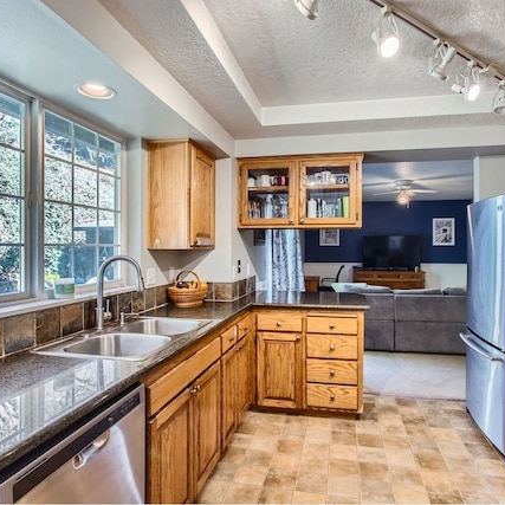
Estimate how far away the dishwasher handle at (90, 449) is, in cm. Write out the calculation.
Endpoints: (72, 467), (110, 432)
True size ≈ 15.4 cm
Size in the image = √((110 − 72)² + (467 − 432)²) = 52 px
Focal length ≈ 360 px
Distance from the camera = focal length × true size / size in the image = 360 × 15.4 / 52 = 106.6 cm
